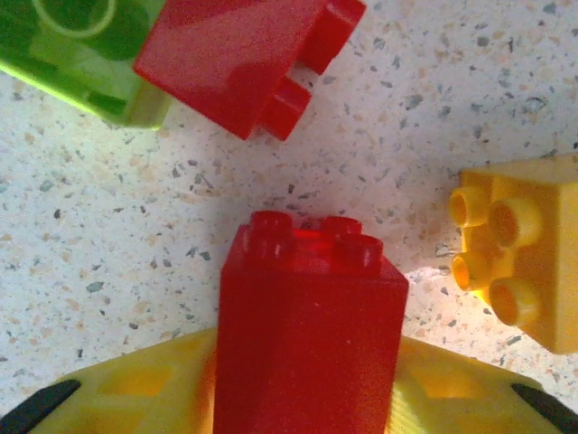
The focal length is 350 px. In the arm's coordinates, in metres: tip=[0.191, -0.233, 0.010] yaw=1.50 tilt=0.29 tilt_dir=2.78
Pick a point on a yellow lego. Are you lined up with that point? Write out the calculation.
Yellow lego: pixel (524, 262)
Going straight down, the gripper lands at: (293, 345)
Error right in the image ≈ 0.042 m
Error up in the image ≈ 0.030 m
Image right, in the arm's axes = (cos(yaw), sin(yaw)) = (cos(1.50), sin(1.50)) = (0.071, 0.997)
Image up, in the arm's axes = (-sin(yaw), cos(yaw)) = (-0.997, 0.071)
Move = error right × image right + error up × image up = 0.042 × (0.071, 0.997) + 0.030 × (-0.997, 0.071) = (-0.027, 0.044) m
New position = tip + move = (0.191, -0.233) + (-0.027, 0.044) = (0.164, -0.189) m
Distance to move = √((-0.027)² + 0.044²) = 0.052 m
Lined up (within 0.02 m)? 0.052 ≥ 0.02, so no
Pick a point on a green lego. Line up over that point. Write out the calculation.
Green lego: pixel (82, 54)
Going straight down, the gripper lands at: (293, 345)
Error right in the image ≈ -0.038 m
Error up in the image ≈ 0.067 m
Image right, in the arm's axes = (cos(yaw), sin(yaw)) = (cos(1.50), sin(1.50)) = (0.071, 0.997)
Image up, in the arm's axes = (-sin(yaw), cos(yaw)) = (-0.997, 0.071)
Move = error right × image right + error up × image up = -0.038 × (0.071, 0.997) + 0.067 × (-0.997, 0.071) = (-0.069, -0.033) m
New position = tip + move = (0.191, -0.233) + (-0.069, -0.033) = (0.122, -0.266) m
Distance to move = √((-0.069)² + (-0.033)²) = 0.076 m
Lined up to begin with (within 0.02 m)? 0.076 ≥ 0.02, so no
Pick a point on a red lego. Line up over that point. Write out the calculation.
Red lego: pixel (307, 335)
Going straight down, the gripper lands at: (293, 345)
Error right in the image ≈ 0.000 m
Error up in the image ≈ 0.019 m
Image right, in the arm's axes = (cos(yaw), sin(yaw)) = (cos(1.50), sin(1.50)) = (0.071, 0.997)
Image up, in the arm's axes = (-sin(yaw), cos(yaw)) = (-0.997, 0.071)
Move = error right × image right + error up × image up = 0.000 × (0.071, 0.997) + 0.019 × (-0.997, 0.071) = (-0.019, 0.001) m
New position = tip + move = (0.191, -0.233) + (-0.019, 0.001) = (0.172, -0.232) m
Distance to move = √((-0.019)² + 0.001²) = 0.019 m
Lined up to begin with (within 0.02 m)? 0.019 < 0.02, so yes
